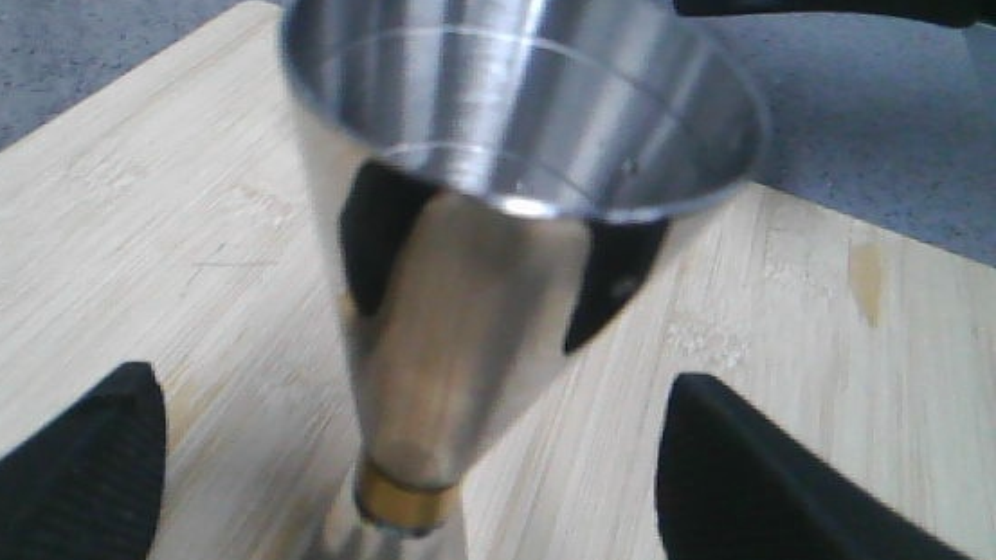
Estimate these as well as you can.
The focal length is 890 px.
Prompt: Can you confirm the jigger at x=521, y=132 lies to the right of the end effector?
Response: Yes.

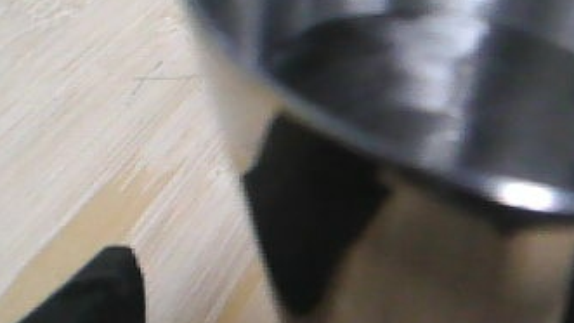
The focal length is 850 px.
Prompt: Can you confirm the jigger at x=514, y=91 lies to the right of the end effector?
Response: Yes.

